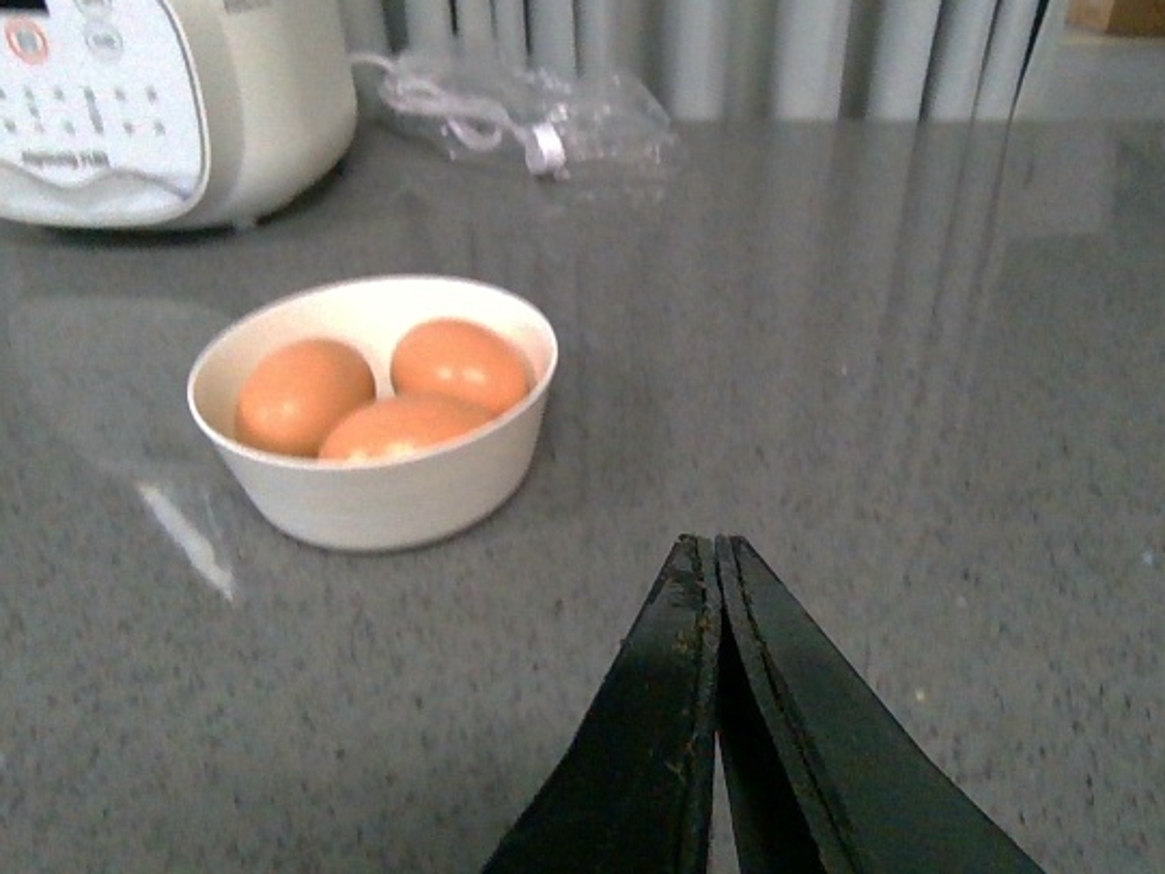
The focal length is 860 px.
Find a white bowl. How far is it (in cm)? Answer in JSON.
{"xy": [397, 502], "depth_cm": 24.6}
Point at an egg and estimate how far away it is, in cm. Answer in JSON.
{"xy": [302, 390], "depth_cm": 27.6}
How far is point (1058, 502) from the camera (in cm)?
29.5
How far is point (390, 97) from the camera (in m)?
0.678
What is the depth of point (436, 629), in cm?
24.4
